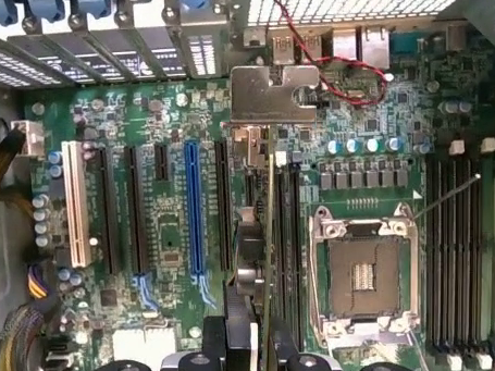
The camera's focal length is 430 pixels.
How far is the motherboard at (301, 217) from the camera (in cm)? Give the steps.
Real size ≈ 31.8 cm
Endpoints: (34, 217), (492, 217)
Size in the image = 492 - 34 = 458 px
Distance from the camera = focal length · real size / size in the image = 430 · 31.8 / 458 = 29.9 cm
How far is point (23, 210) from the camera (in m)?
0.303
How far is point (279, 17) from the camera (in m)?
0.234
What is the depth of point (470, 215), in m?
0.293
